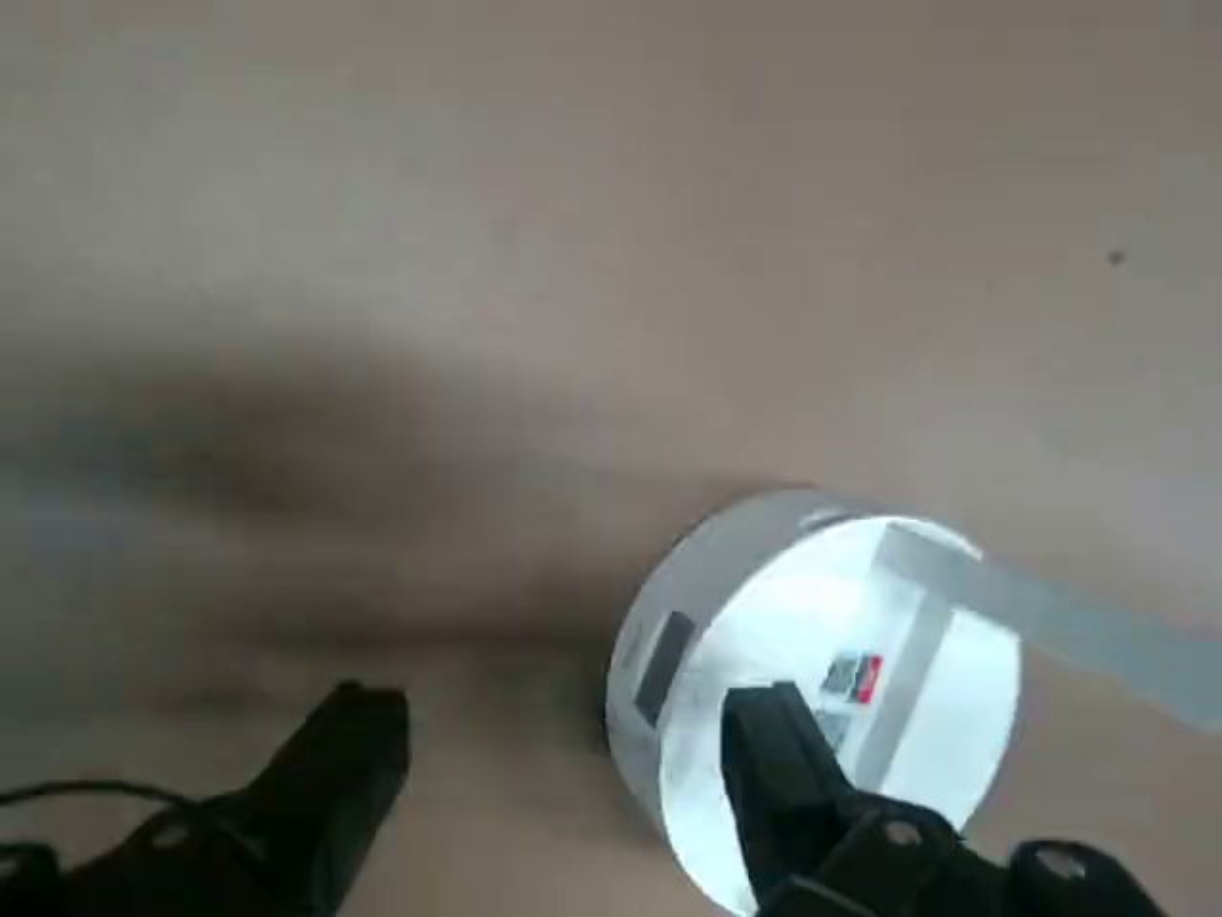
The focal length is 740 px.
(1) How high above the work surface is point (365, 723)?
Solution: Approx. 62 mm.
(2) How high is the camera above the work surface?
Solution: Approx. 181 mm.
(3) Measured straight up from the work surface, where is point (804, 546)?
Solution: Approx. 36 mm.
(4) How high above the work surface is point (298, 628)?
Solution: Approx. 0 mm.
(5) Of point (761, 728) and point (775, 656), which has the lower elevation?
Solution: Point (775, 656).
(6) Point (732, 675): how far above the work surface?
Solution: Approx. 36 mm.
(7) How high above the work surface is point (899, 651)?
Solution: Approx. 29 mm.
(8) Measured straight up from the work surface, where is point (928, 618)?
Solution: Approx. 32 mm.
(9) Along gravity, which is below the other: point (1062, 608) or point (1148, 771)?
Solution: Point (1148, 771).
